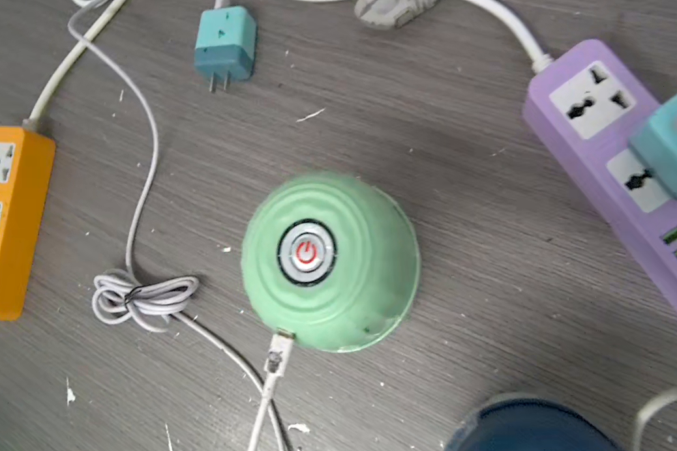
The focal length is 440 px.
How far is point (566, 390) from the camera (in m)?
0.259
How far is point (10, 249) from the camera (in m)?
0.379
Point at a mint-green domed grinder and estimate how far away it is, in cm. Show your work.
Location: (332, 261)
Edge pixels: (251, 218), (409, 306)
Apparent size = sqrt((409 - 251)^2 + (306 - 218)^2) = 181 px
Real size ≈ 8.6 cm
Distance from the camera = focal length * real size / apparent size = 440 * 8.6 / 181 = 20.9 cm
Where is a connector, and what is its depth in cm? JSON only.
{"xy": [385, 8], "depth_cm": 30.8}
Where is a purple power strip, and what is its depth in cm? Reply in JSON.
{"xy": [589, 106], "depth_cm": 24.9}
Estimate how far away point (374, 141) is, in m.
0.318
